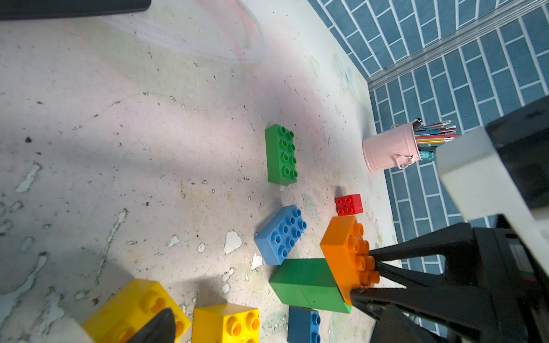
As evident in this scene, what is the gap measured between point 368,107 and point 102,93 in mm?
711

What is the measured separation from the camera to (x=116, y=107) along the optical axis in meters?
0.15

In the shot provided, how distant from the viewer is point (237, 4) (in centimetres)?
28.8

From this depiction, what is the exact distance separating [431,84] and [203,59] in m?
0.77

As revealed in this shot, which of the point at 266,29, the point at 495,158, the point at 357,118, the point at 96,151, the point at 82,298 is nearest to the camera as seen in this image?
the point at 495,158

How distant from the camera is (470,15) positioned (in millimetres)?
619

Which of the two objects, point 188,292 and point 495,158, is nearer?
point 495,158

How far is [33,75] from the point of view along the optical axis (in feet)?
0.41

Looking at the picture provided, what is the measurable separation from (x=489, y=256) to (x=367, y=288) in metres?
0.07

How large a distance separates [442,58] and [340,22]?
37.5 centimetres

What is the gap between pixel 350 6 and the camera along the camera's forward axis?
0.54m

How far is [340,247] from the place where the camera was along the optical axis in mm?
140

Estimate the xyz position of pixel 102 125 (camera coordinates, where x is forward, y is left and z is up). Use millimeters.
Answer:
(144, 112, 28)

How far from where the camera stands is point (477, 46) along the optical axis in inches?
25.16

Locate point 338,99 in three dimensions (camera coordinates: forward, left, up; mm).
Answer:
(498, -146, 150)

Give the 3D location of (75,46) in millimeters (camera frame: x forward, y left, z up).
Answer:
(144, 126, 74)

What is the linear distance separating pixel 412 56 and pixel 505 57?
0.23 m

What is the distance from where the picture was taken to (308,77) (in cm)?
40.2

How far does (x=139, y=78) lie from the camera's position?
16.9 centimetres

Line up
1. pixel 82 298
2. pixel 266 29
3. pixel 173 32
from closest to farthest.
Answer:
pixel 82 298, pixel 173 32, pixel 266 29

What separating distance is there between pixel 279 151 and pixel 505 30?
0.80m

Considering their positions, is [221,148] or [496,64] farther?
[496,64]
